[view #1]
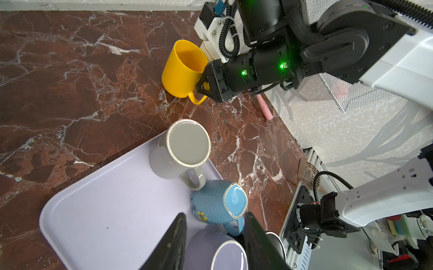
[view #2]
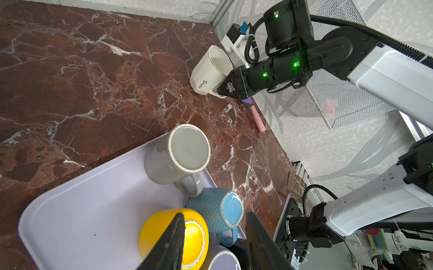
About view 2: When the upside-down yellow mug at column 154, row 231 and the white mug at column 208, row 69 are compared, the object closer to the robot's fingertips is the upside-down yellow mug.
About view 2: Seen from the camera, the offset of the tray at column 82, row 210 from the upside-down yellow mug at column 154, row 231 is 107 millimetres to the left, 28 millimetres up and 1 millimetre forward.
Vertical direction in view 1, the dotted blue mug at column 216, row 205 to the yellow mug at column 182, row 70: up.
